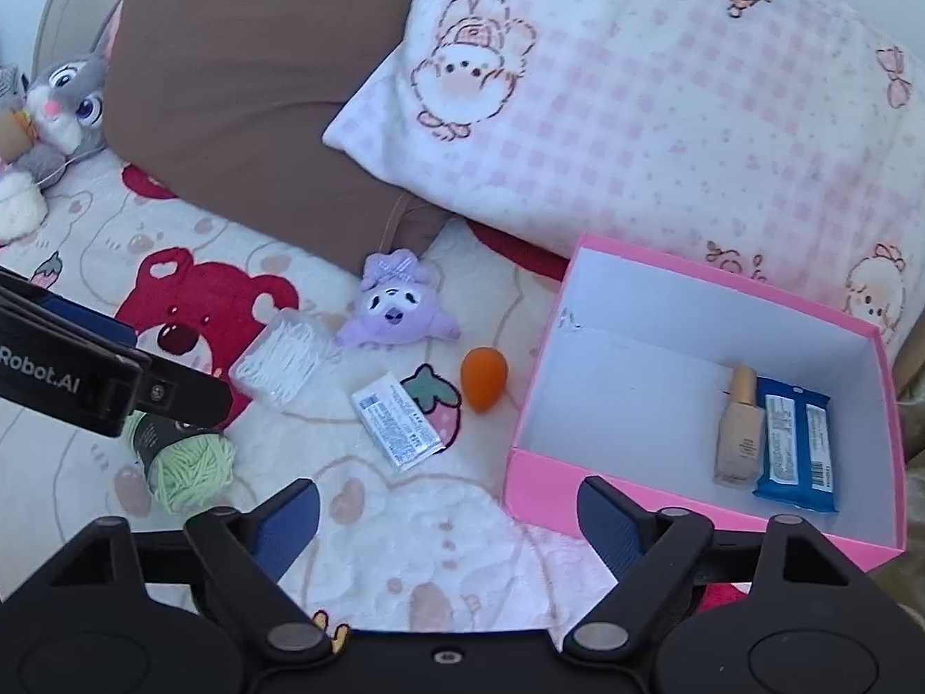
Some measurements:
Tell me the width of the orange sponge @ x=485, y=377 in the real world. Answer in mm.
39 mm

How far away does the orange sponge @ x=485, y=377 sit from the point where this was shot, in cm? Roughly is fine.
42 cm

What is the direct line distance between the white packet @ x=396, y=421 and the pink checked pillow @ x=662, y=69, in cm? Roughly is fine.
40 cm

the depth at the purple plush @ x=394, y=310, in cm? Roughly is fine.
46 cm

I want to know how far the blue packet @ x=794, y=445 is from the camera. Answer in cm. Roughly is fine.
37 cm

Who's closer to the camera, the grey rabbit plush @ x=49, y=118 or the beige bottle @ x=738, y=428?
the beige bottle

